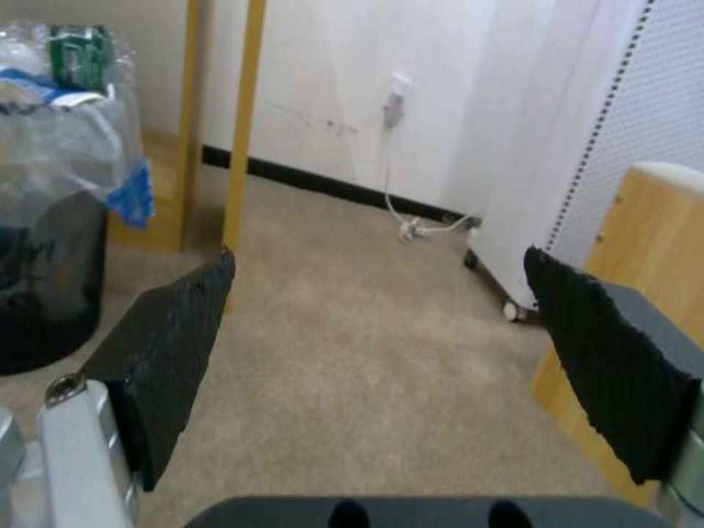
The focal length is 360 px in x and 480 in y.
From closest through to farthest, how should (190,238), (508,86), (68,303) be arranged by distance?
(68,303) → (190,238) → (508,86)

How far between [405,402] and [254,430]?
25.6 cm

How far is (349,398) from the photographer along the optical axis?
0.571 meters

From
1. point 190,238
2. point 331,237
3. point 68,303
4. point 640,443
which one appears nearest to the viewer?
point 640,443

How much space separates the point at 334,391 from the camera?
0.573 meters

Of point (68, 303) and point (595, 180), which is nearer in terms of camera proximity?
point (68, 303)

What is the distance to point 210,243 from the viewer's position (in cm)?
76.7

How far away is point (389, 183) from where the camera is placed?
1322 mm

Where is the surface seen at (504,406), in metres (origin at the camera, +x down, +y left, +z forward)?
(0.213, -0.289, 0.679)

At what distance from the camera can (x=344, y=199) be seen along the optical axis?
4.109 ft

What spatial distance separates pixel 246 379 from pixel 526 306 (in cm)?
72.7

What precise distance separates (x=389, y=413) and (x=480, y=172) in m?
1.065

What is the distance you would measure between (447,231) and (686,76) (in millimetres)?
717

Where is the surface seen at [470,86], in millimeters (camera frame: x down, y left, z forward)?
(-476, -425, 1292)

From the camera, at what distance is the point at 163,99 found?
1.070 metres

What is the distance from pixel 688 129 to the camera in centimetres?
84.4

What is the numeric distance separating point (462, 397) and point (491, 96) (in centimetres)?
98.9

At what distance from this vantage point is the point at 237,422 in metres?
0.476

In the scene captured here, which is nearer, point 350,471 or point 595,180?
point 350,471

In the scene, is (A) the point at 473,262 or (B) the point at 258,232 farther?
(A) the point at 473,262

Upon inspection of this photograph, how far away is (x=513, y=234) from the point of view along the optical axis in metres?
0.976

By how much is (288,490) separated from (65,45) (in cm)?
44.3

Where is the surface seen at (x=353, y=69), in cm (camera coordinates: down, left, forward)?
(-46.5, 0.1, 115.2)
